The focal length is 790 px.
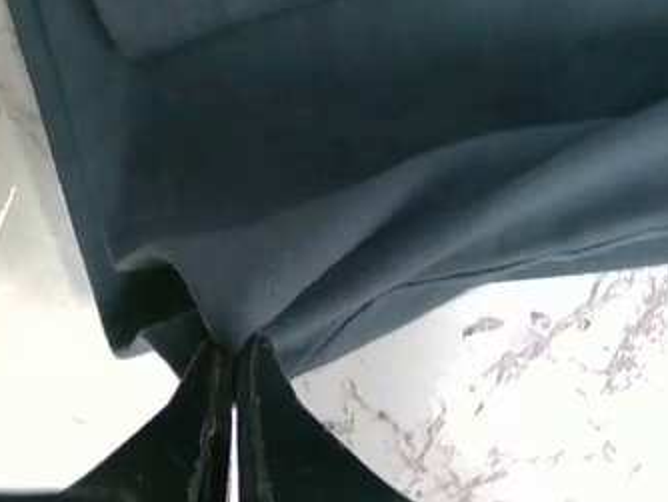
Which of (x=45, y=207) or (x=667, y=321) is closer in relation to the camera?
(x=45, y=207)

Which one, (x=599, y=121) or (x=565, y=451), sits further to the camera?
(x=565, y=451)

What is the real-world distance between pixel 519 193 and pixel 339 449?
0.149 m

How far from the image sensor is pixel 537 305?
28.0cm

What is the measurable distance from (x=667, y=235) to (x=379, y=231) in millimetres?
97

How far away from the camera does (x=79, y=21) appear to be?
0.648 feet

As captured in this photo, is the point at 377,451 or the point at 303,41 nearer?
the point at 303,41

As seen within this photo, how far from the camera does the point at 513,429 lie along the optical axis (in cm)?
30.6

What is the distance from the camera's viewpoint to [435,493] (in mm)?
313

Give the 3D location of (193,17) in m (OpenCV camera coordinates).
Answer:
(-0.038, -0.062, 0.205)

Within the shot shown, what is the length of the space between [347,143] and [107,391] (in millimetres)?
113

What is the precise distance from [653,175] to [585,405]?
0.107 m

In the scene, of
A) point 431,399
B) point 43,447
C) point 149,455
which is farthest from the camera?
point 431,399

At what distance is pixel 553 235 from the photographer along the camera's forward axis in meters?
0.237

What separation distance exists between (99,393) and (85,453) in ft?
0.086

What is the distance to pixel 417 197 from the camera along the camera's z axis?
0.221 meters

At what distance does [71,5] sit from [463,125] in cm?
11.7

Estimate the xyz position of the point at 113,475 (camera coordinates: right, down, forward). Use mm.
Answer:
(-23, 24, 81)

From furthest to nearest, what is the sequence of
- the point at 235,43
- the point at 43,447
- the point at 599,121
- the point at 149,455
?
the point at 43,447 → the point at 599,121 → the point at 235,43 → the point at 149,455

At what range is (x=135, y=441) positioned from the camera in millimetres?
91

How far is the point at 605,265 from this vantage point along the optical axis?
26.4cm

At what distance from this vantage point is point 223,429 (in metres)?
0.095

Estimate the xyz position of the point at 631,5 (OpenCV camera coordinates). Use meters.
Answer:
(0.085, -0.071, 0.236)
